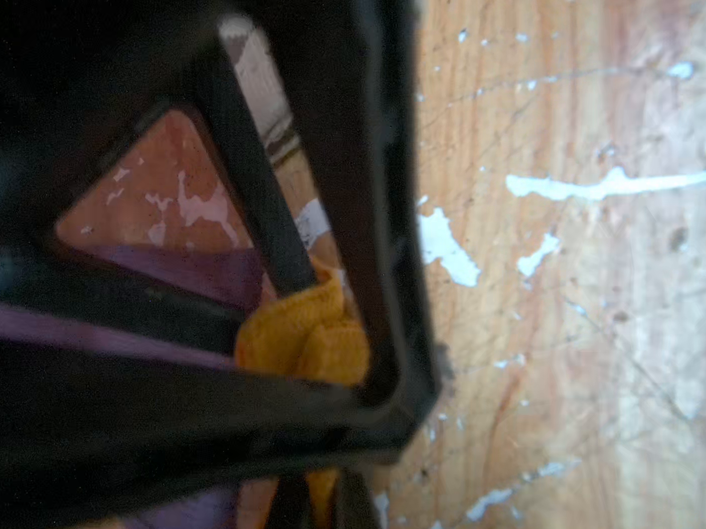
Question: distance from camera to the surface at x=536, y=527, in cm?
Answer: The surface at x=536, y=527 has a depth from the camera of 8.6 cm.

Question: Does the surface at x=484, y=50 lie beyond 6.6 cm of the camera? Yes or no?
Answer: yes

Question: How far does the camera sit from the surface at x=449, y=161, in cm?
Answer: Measured from the camera, the surface at x=449, y=161 is 9.2 cm away.

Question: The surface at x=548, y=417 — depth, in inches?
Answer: Measured from the camera, the surface at x=548, y=417 is 3.4 in away.

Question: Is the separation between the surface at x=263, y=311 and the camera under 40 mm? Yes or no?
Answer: no

